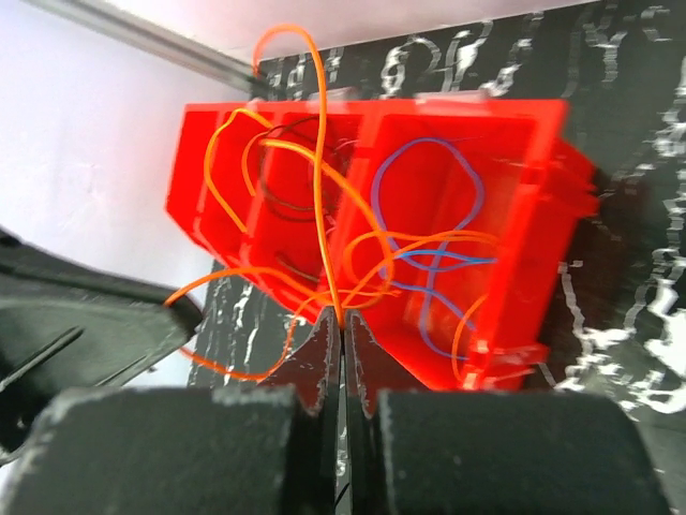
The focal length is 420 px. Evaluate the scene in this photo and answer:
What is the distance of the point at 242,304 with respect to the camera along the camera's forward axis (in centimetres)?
52.8

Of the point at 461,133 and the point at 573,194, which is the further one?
the point at 461,133

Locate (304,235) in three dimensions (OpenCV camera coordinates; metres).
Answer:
(-0.040, -0.025, 0.395)

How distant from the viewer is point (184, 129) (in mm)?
528

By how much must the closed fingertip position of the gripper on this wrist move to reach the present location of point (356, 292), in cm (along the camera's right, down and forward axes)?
(0.8, 0.1, 13.9)

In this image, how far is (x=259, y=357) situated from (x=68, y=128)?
365 mm

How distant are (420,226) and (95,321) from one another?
0.227m

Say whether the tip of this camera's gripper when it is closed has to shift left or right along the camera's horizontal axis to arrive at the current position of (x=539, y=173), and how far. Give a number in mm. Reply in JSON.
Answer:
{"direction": "right", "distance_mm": 87}

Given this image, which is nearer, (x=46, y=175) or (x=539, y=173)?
(x=539, y=173)

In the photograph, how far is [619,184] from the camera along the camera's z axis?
23.1 centimetres

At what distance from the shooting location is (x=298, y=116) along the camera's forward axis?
34.0 centimetres

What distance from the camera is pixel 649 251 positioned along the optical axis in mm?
217

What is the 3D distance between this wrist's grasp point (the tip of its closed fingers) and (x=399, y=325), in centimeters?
18.1

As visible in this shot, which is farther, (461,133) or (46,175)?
(46,175)

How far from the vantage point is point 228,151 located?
1.499ft

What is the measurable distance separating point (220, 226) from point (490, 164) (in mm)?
303

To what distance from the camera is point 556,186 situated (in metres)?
0.192

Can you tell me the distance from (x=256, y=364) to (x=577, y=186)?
392 millimetres

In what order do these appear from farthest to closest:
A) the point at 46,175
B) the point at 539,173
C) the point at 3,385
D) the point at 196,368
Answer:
the point at 196,368, the point at 46,175, the point at 539,173, the point at 3,385

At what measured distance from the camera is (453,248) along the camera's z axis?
0.991 ft

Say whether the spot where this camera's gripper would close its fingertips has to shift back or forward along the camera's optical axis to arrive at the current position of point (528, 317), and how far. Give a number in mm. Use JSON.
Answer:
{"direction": "forward", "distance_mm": 78}

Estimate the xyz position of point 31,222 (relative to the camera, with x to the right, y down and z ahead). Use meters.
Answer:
(-0.389, -0.049, 0.511)

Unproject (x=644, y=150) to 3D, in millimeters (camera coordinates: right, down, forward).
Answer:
(160, -60, 223)

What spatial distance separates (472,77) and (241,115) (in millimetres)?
226

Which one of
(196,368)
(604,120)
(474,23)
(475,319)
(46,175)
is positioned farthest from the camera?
(196,368)

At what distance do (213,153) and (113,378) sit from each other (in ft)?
1.146

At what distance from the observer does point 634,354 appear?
0.217 m
